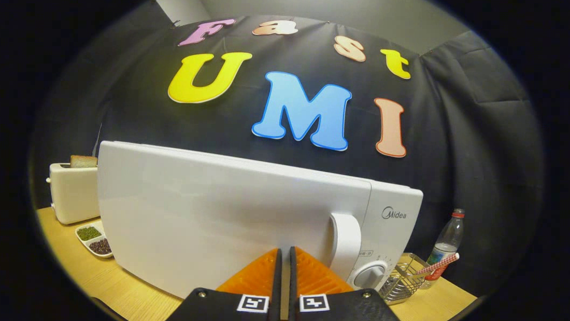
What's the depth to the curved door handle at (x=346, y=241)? Around 10.7 cm.
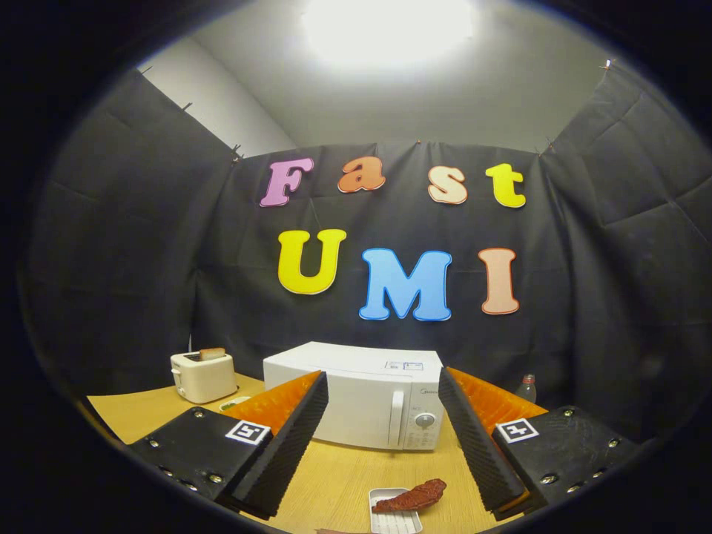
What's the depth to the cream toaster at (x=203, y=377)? Around 54.2 cm.
